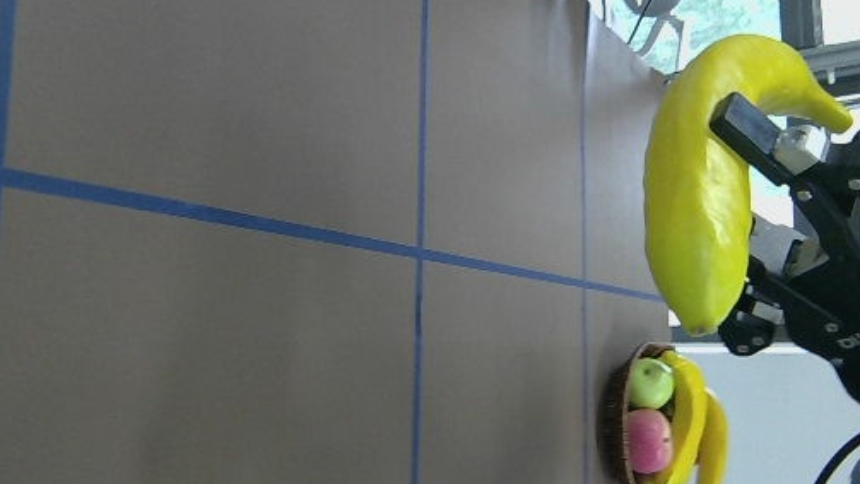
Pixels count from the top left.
### If the apple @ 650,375 were pushed directly away from the centre of the photo, which way would it move in the image, left or right?
A. left
B. right
B

### If the apple and the ribbed yellow fruit @ 696,178 swapped places, would the apple end up farther from the camera than it is now?
A. no
B. yes
A

### Towing the apple and the ribbed yellow fruit @ 696,178 away from the lens together, is the apple the trailing one?
A. no
B. yes
A

### Does dragging the apple rightward take it away from the middle of the image?
A. no
B. yes
B

